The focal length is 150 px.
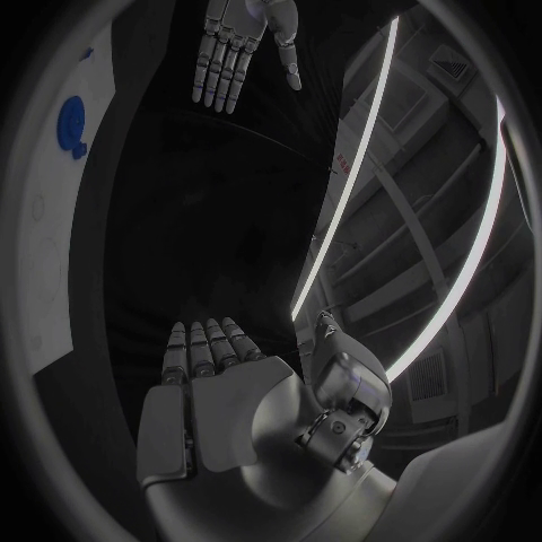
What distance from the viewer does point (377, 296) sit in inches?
102.57

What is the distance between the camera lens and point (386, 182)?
1.870 metres

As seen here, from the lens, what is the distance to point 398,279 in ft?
7.195

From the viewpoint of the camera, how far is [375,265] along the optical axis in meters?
2.642

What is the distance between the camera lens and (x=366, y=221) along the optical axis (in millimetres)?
2510
